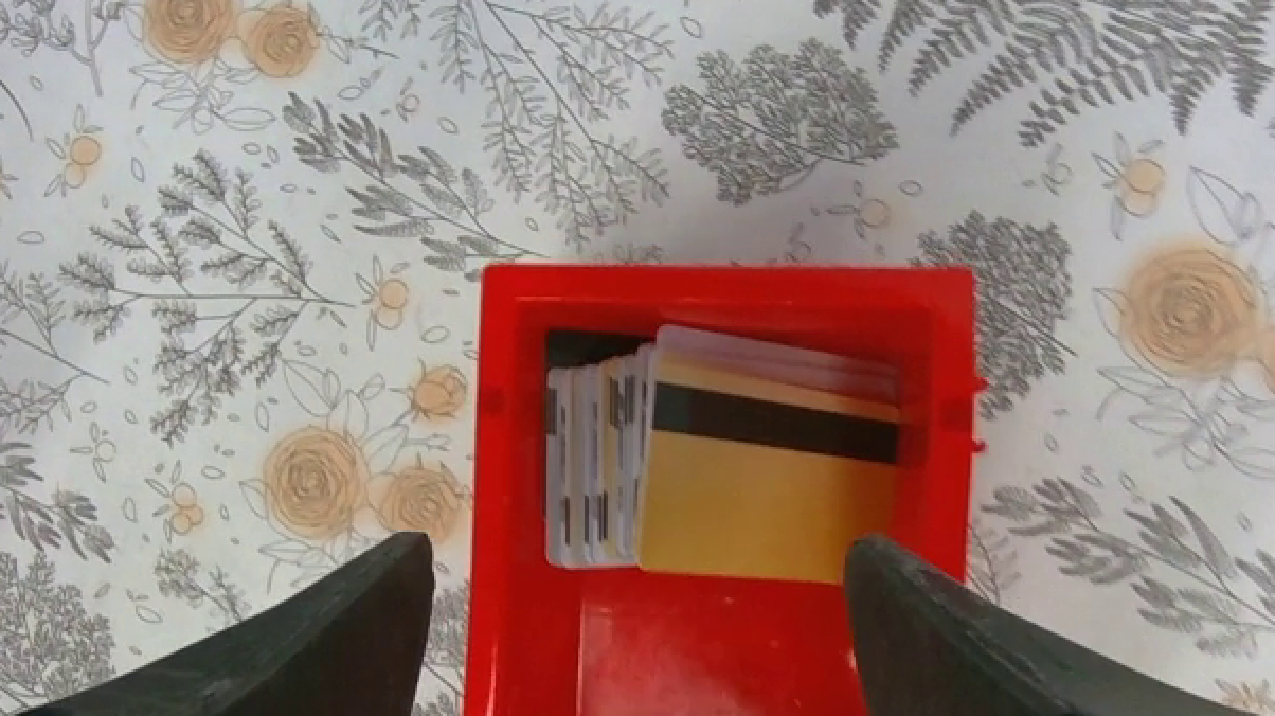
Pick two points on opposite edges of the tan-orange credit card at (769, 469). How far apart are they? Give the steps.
Real size ≈ 5.3 cm
Endpoints: (760, 576), (777, 384)
Size in pixels = √((777 − 760)² + (576 − 384)²) = 193 px
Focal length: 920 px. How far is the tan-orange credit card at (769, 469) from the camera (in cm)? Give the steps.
Depth = focal length × real size / size in pixels = 920 × 5.3 / 193 = 25.3 cm
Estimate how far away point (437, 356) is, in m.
0.32
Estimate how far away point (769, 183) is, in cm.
29.8
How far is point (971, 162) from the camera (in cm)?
28.7
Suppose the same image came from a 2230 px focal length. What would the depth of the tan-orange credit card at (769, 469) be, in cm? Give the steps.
Depth = focal length × real size / size in pixels = 2230 × 5.3 / 193 = 61.2 cm
